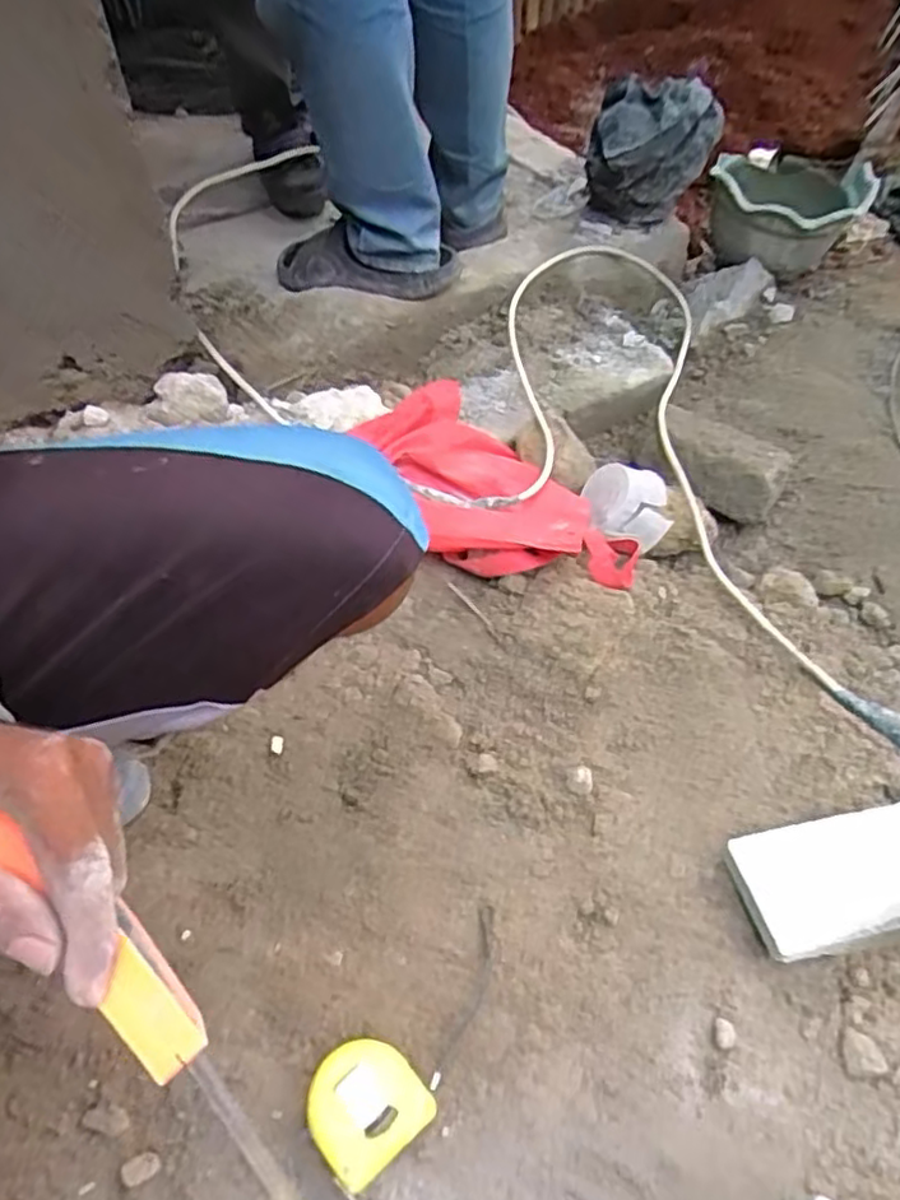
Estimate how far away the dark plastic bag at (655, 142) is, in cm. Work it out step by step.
Endpoints: (637, 74), (637, 227)
Actual size ≈ 22.3 cm
Size in pixels = 227 − 74 = 153 px
Focal length ≈ 790 px
Depth = focal length × actual size ÷ size in pixels = 790 × 22.3 ÷ 153 = 115.1 cm
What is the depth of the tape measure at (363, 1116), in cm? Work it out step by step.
Endpoints: (407, 1060), (318, 1151)
Actual size ≈ 8.7 cm
Size in pixels = √((407 − 318)² + (1151 − 1060)²) = 127 px
Depth = focal length × actual size ÷ size in pixels = 790 × 8.7 ÷ 127 = 54.1 cm
